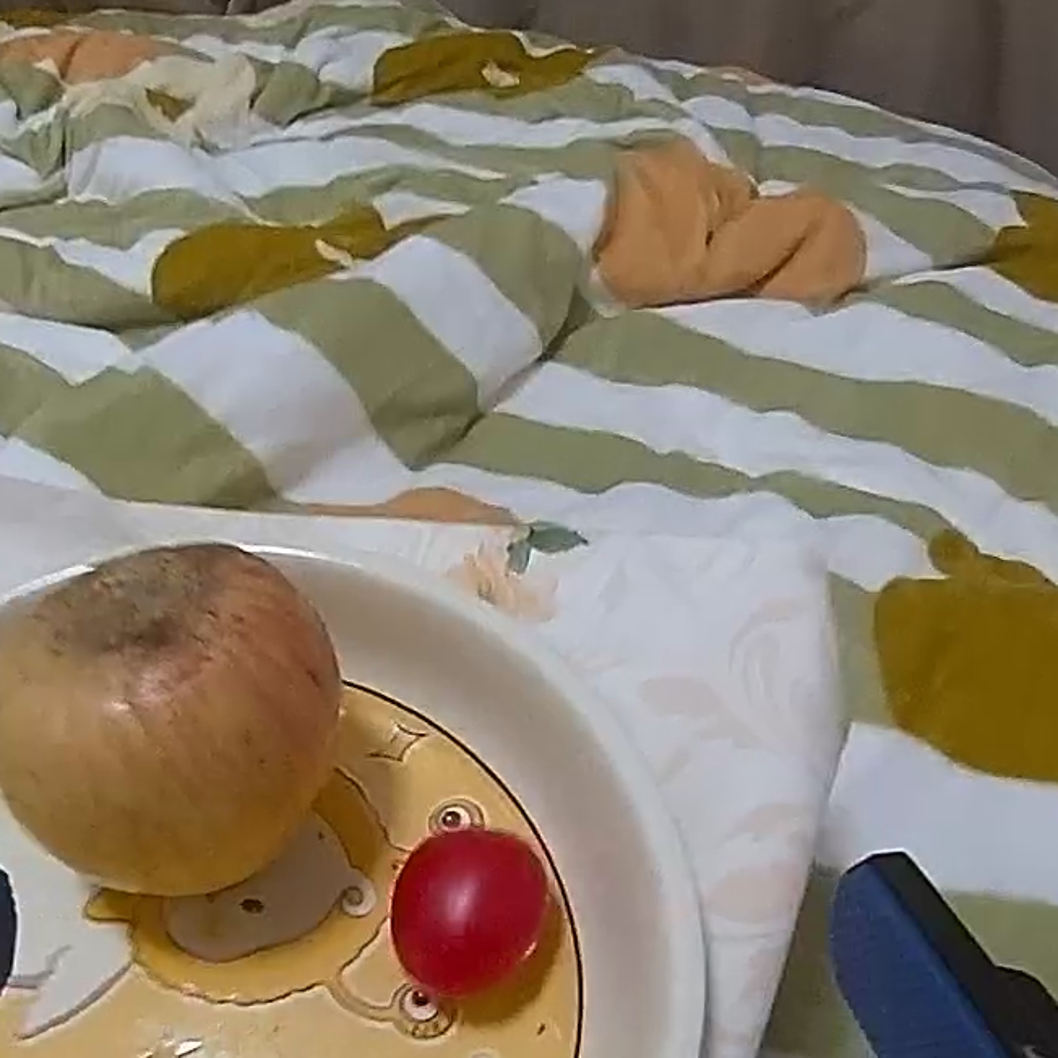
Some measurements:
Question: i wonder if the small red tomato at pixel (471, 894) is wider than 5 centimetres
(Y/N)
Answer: N

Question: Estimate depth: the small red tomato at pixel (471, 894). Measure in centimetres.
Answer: 17.8 centimetres

